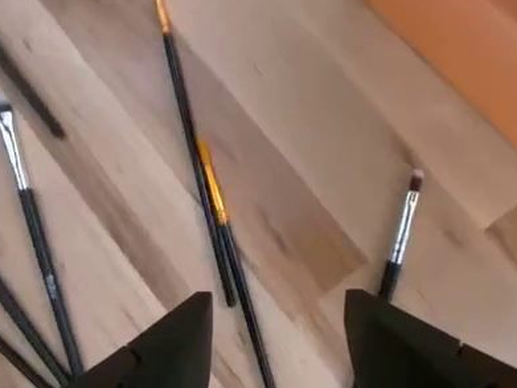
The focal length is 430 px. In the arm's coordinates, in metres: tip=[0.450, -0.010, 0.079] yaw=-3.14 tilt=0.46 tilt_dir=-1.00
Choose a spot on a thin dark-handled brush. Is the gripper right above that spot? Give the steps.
Thin dark-handled brush: pixel (405, 224)
Where the gripper would land: (317, 278)
Error right in the image ≈ 0.037 m
Error up in the image ≈ 0.024 m
Image right, in the arm's axes = (cos(yaw), sin(yaw)) = (cos(-3.14), sin(-3.14)) = (-1.000, -0.002)
Image up, in the arm's axes = (-sin(yaw), cos(yaw)) = (0.002, -1.000)
Move = error right × image right + error up × image up = 0.037 × (-1.000, -0.002) + 0.024 × (0.002, -1.000) = (-0.037, -0.024) m
Target = tip + move = (0.450, -0.010) + (-0.037, -0.024) = (0.413, -0.034) m
Length of the move = √((-0.037)² + (-0.024)²) = 0.044 m
Lined up (within 0.02 m)? 0.044 ≥ 0.02, so no
